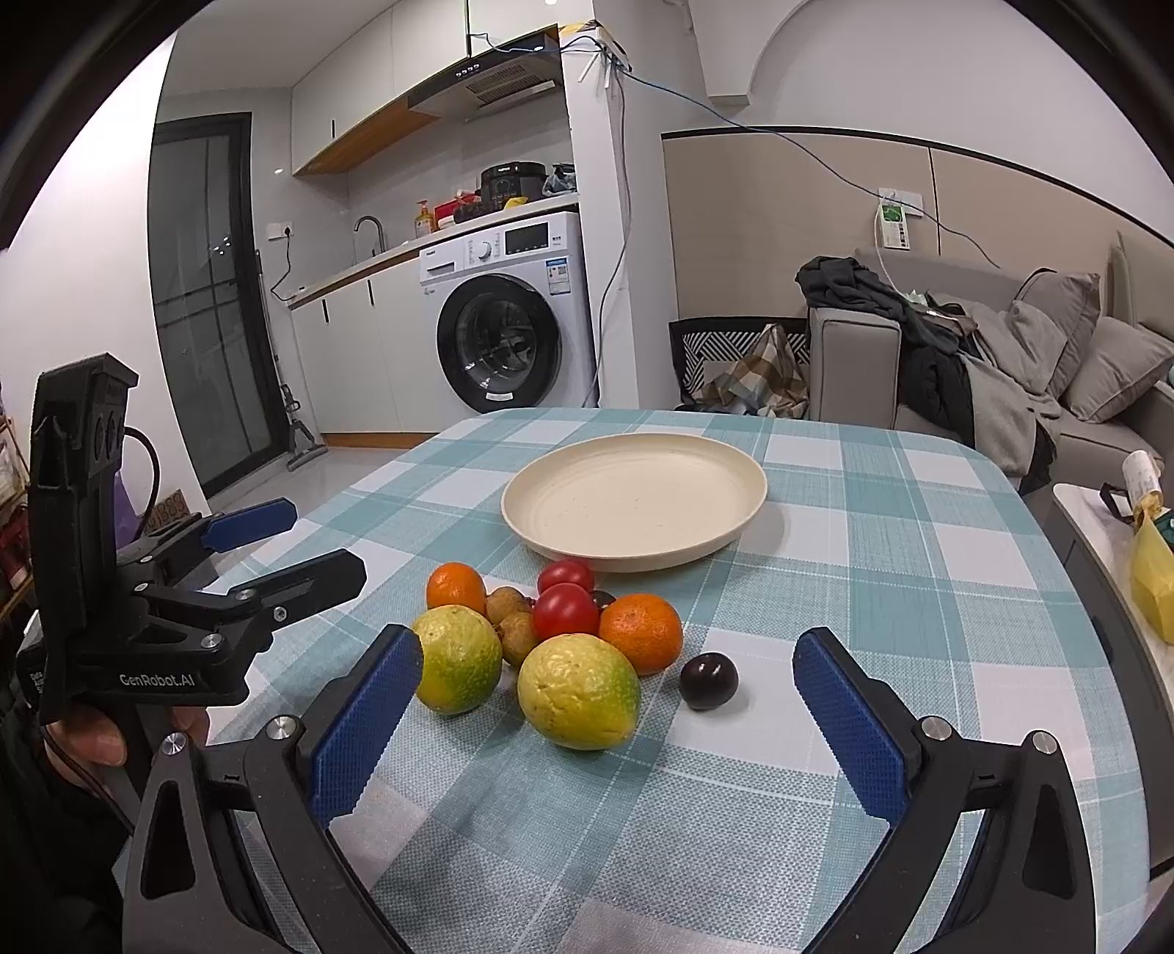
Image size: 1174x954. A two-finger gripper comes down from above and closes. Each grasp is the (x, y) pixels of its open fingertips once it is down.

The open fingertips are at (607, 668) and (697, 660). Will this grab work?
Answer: No

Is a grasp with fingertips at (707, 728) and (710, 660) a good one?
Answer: Yes

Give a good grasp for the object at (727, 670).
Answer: [[695, 651], [724, 738]]

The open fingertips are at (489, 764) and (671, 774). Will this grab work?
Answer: No

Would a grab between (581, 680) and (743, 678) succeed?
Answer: No

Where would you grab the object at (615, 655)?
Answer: [[503, 729], [663, 691]]

